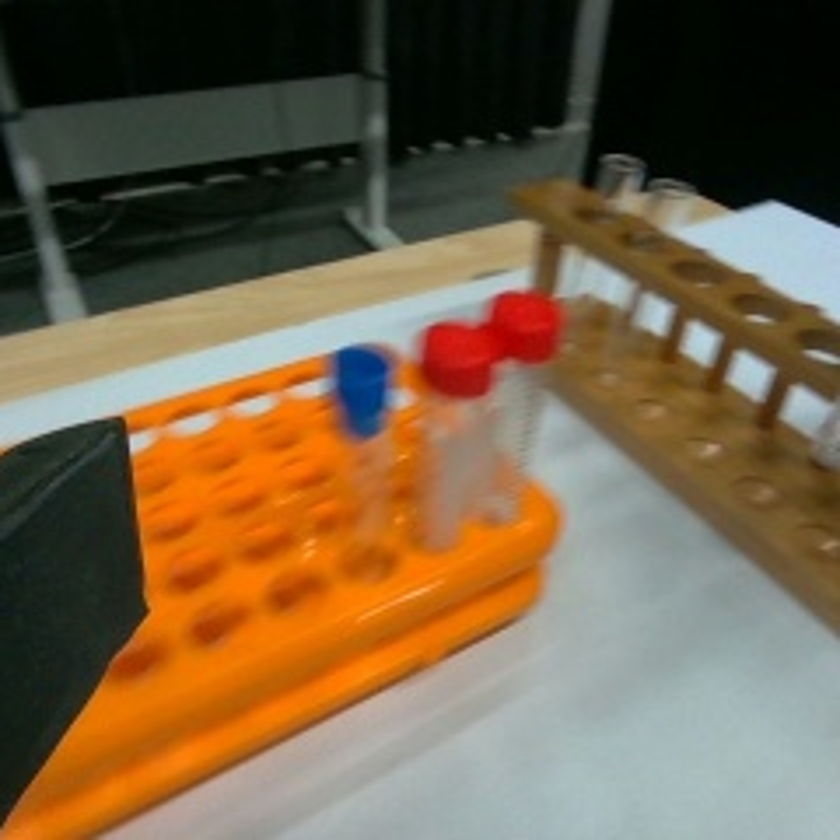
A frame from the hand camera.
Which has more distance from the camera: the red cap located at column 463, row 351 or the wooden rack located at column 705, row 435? The wooden rack is further away.
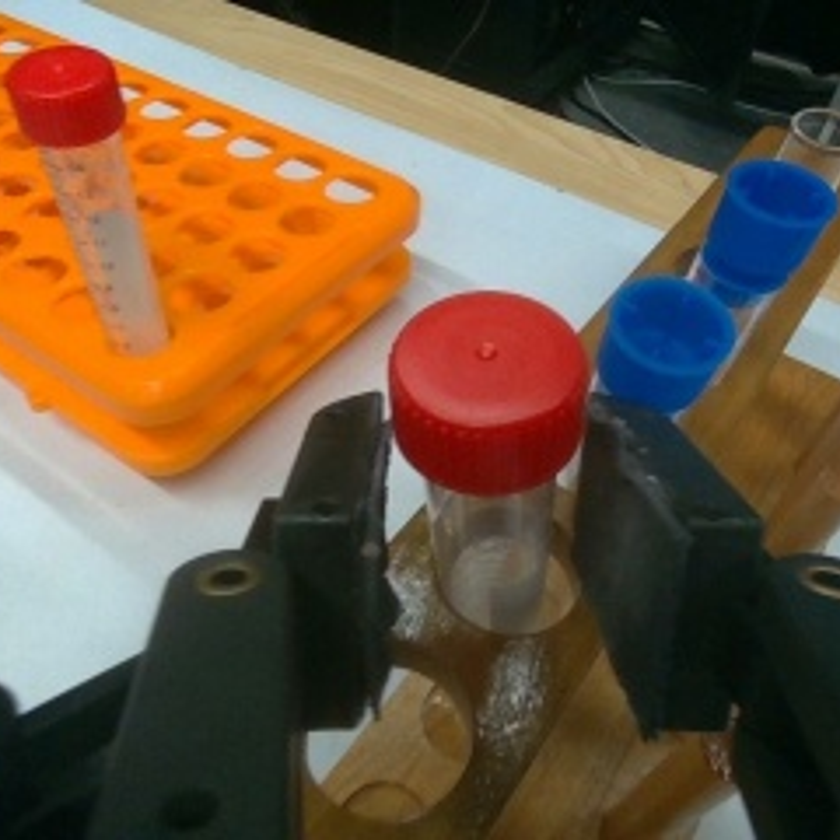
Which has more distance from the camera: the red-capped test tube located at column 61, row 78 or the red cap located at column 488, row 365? The red-capped test tube is further away.
